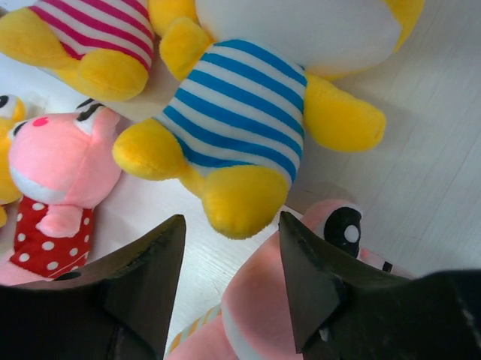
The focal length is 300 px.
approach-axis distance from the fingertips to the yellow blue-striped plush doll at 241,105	31mm
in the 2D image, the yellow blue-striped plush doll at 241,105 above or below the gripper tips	above
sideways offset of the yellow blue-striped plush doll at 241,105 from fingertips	right: 5mm
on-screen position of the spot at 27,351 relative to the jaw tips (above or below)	below
